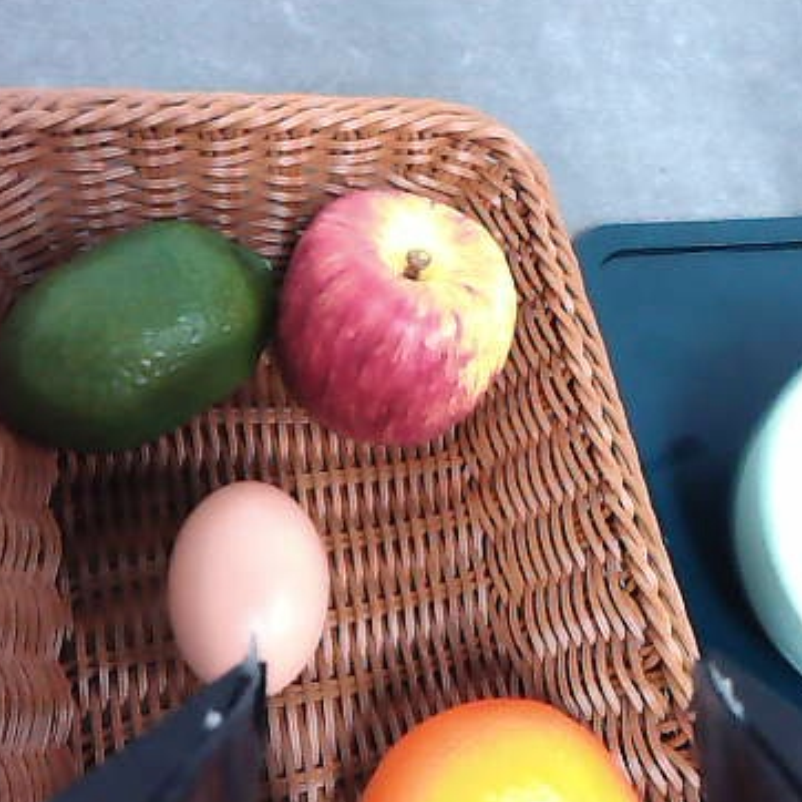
From the image, the width of the apple at [395, 337] is estimated at 0.067 m.
The green fruit at [142, 331] has a width of 0.052 m.
From one end to the other, the green fruit at [142, 331] is roughly 0.085 m.
Of the green fruit at [142, 331] and the basket at [497, 559], the one farther from the camera is the basket.
Measured from the camera, the apple at [395, 337] is 0.277 m away.
